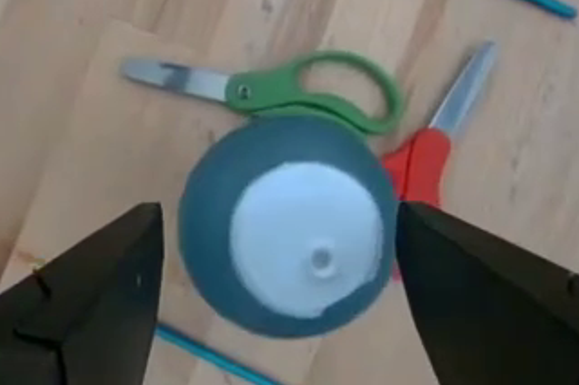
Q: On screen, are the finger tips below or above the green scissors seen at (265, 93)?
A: In the photo, the finger tips are below the green scissors seen at (265, 93).
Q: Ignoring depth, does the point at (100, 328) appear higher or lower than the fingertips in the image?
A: In the image, the point at (100, 328) appears lower than the fingertips.
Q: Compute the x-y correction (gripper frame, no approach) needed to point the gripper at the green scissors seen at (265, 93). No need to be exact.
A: To line the gripper up with the green scissors seen at (265, 93) in its own frame, it should move 1cm right and 2cm down.
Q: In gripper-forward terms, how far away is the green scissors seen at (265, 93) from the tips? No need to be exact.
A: Ignoring sideways offset, the green scissors seen at (265, 93) is ahead of the fingertips along the tool axis by 15cm.
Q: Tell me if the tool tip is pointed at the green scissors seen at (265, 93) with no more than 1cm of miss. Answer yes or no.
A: no
